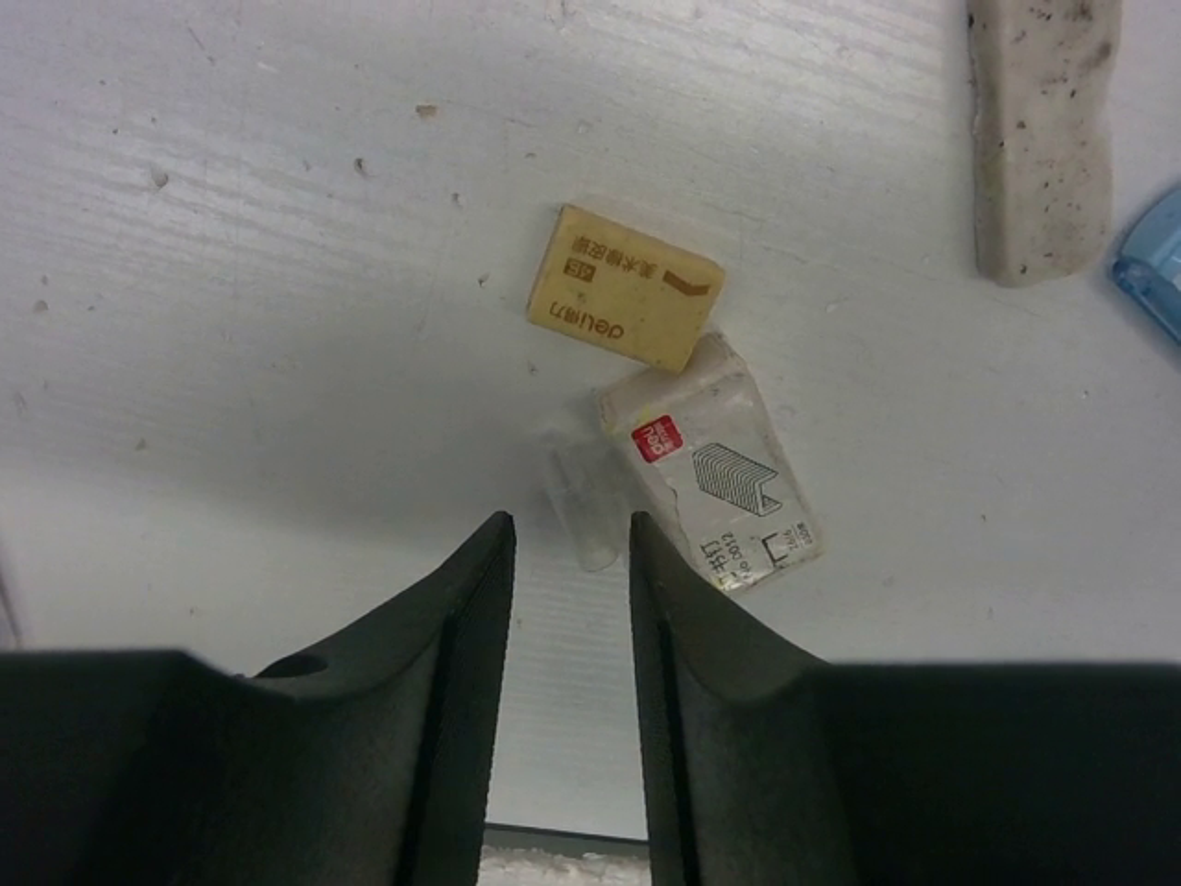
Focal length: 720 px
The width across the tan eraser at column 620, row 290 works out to 0.02 m.
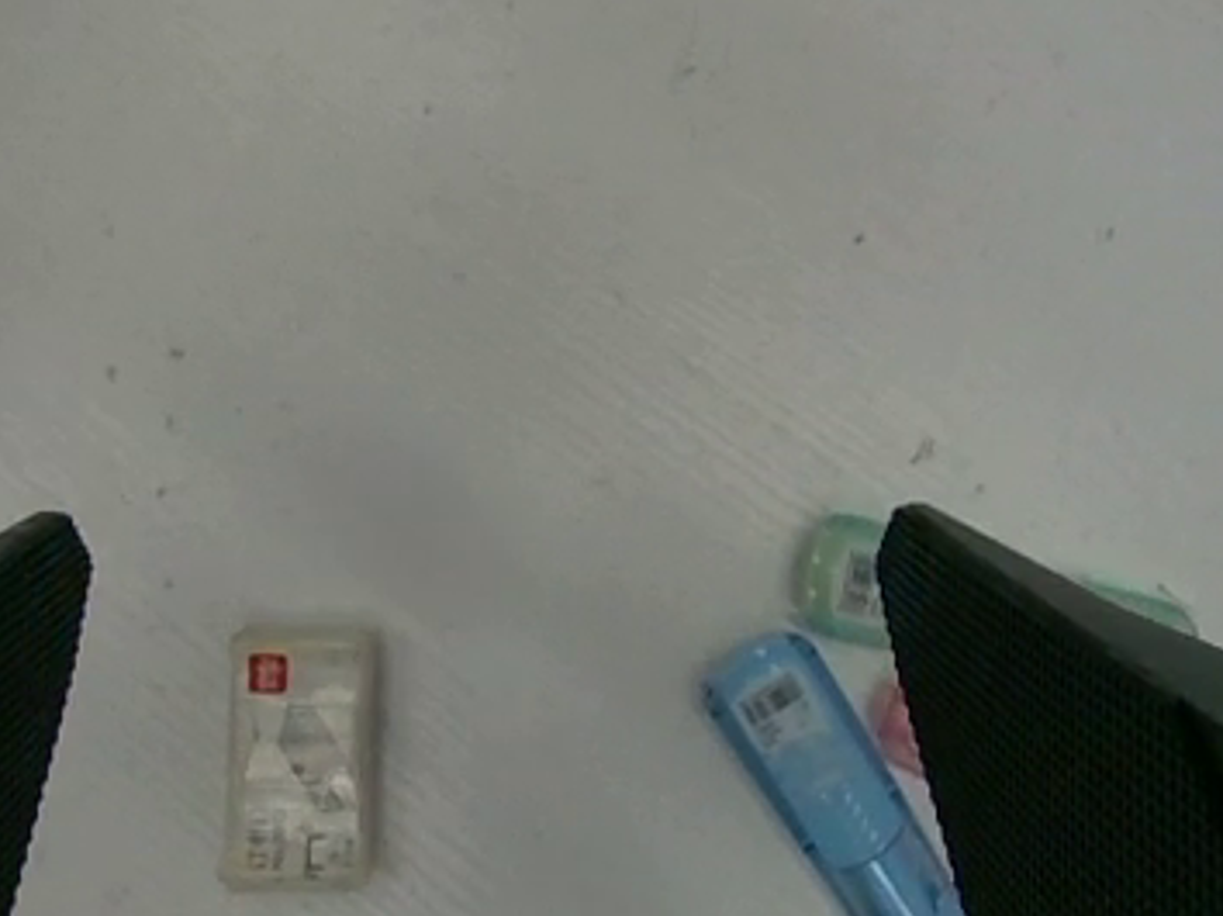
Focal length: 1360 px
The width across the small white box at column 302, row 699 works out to 0.03 m.
